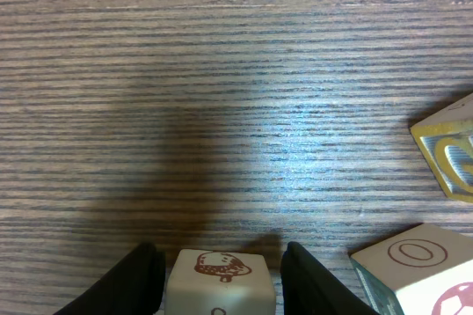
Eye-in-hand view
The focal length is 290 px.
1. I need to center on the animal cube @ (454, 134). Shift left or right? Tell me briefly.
Looks like right.
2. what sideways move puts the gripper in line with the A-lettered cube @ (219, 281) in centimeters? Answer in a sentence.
It comes to 0.3 cm right.
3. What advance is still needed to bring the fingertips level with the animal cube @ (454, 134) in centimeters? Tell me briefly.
0.8 cm from the fingertips.
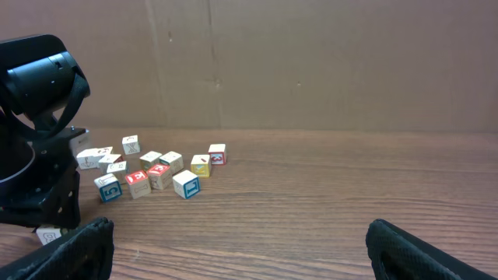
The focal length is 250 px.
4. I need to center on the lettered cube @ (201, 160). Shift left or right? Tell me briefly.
Looks like left.
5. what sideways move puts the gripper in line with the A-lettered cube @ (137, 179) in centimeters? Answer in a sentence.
It comes to 17.7 cm left.
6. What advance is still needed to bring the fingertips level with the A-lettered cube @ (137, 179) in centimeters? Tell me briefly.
26.7 cm from the fingertips.
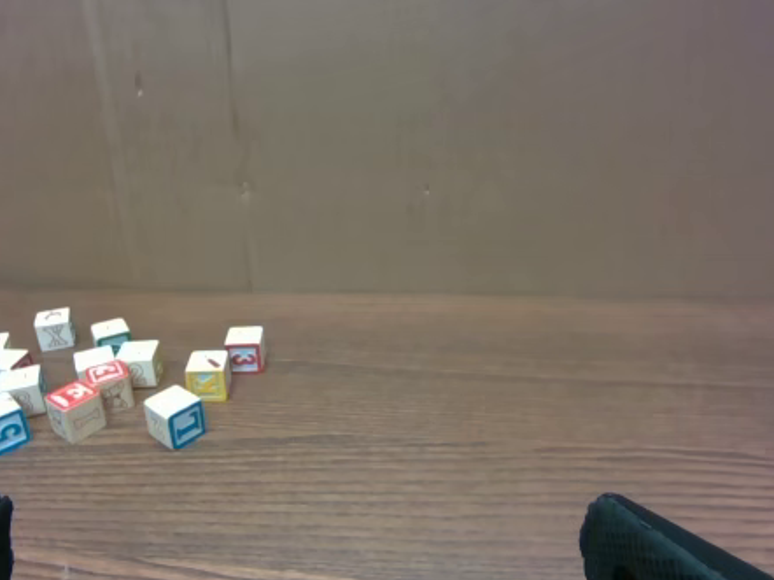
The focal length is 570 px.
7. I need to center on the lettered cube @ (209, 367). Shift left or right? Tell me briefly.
Looks like left.
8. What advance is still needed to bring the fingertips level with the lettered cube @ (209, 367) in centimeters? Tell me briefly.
31.4 cm from the fingertips.
